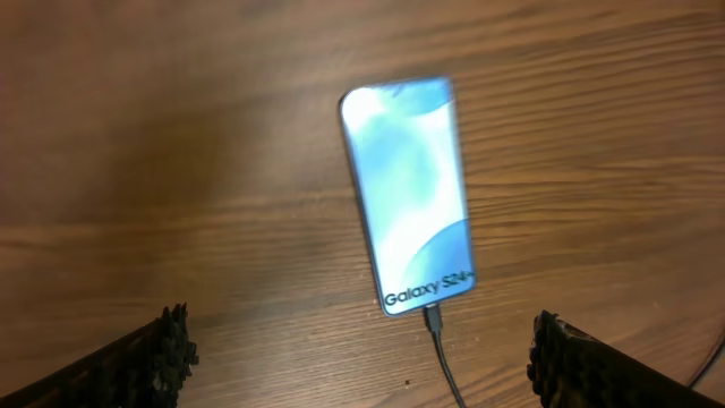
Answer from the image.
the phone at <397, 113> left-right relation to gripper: right
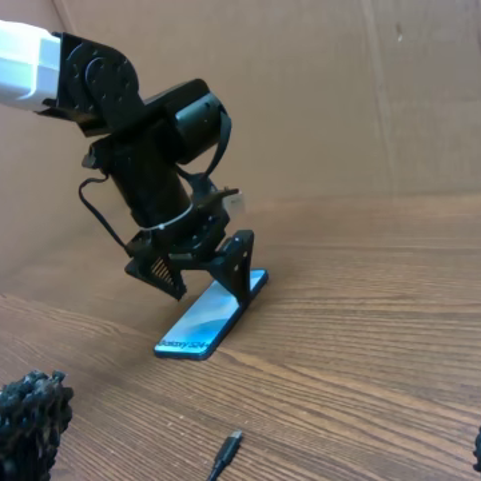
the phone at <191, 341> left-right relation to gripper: left
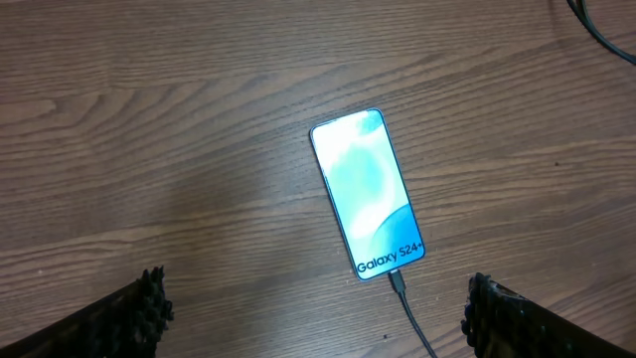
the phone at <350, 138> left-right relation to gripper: right
